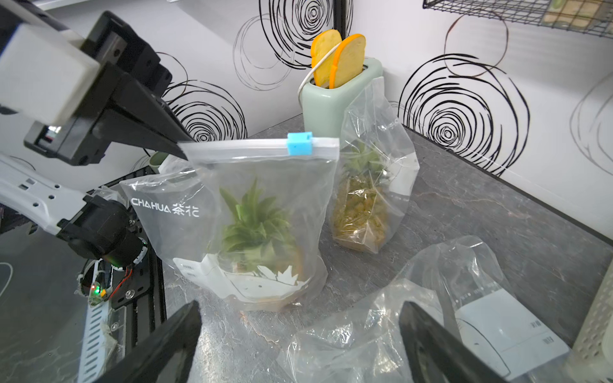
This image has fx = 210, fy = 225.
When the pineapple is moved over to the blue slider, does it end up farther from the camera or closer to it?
closer

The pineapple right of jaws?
no

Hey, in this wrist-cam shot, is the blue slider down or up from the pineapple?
up

